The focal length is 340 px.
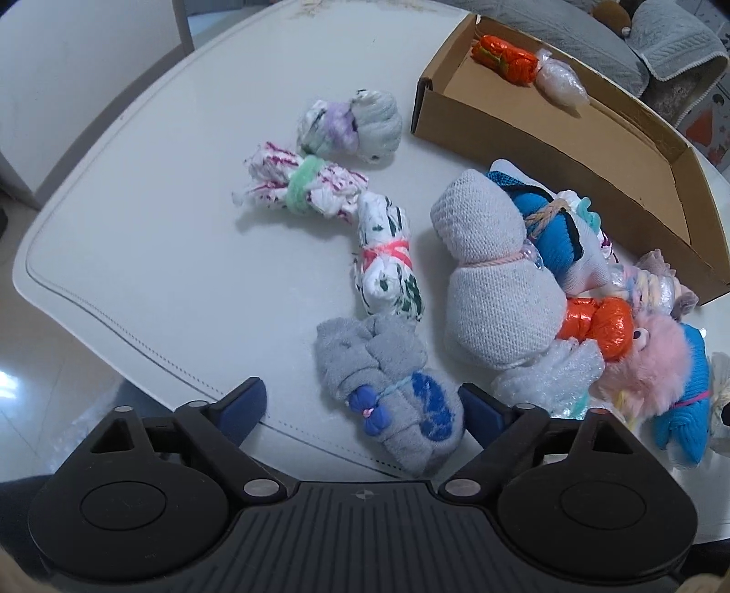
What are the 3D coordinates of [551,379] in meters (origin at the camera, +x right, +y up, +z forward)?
(0.083, -0.030, 0.132)

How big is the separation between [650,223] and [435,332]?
0.624 ft

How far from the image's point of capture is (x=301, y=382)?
0.510ft

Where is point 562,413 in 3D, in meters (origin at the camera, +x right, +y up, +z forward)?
(0.090, -0.046, 0.130)

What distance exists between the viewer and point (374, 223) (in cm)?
16.0

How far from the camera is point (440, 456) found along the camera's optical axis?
126 mm

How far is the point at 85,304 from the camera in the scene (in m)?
0.156

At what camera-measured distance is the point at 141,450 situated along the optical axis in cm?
6.4

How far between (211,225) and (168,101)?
0.527 feet

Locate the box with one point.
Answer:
(639, 151)

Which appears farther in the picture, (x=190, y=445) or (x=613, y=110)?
(x=613, y=110)

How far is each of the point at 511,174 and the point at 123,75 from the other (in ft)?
4.218

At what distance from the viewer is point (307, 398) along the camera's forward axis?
0.153 metres

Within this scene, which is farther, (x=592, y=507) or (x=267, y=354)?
(x=267, y=354)

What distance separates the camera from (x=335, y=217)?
0.186 meters

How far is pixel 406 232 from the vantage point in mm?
166

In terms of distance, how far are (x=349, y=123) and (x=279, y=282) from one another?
10.2 cm

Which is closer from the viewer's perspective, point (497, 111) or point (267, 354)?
point (267, 354)
